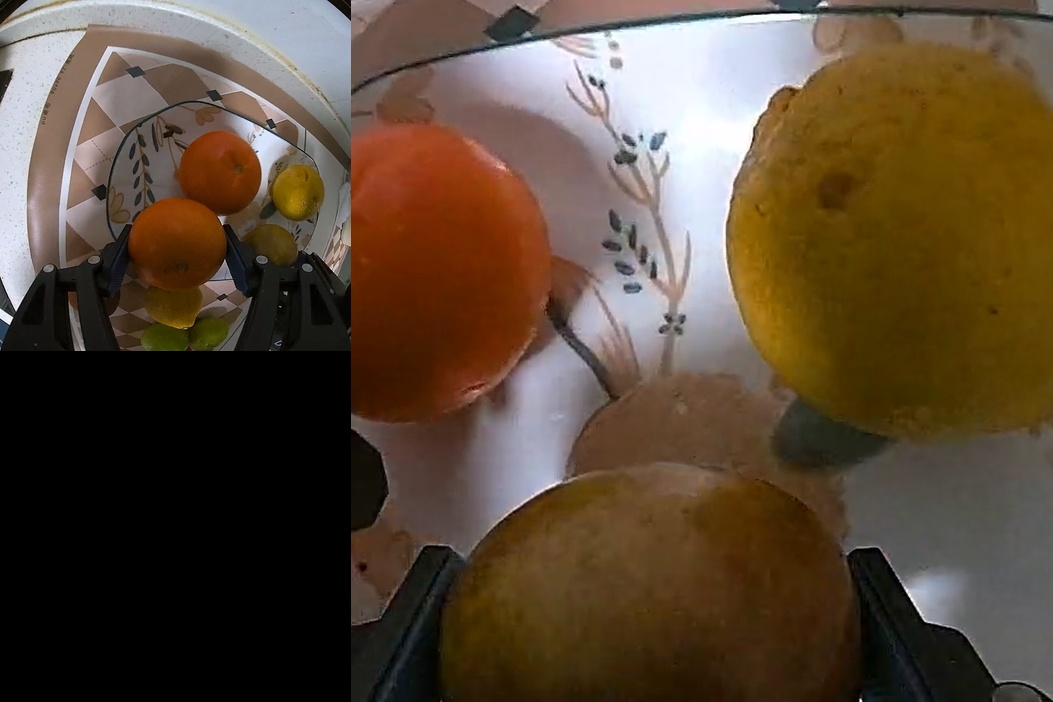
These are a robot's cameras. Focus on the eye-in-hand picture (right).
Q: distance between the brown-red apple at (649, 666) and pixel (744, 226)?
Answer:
6.3 cm
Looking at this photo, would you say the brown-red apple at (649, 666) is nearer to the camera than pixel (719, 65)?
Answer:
Yep
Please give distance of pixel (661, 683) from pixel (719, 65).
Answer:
12.2 cm
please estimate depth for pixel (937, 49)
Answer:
8.9 cm
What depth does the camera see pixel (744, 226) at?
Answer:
10.4 cm
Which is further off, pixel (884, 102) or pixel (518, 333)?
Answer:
Pixel (518, 333)
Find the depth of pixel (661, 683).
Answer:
7.3 cm
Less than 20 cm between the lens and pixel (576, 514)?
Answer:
Yep
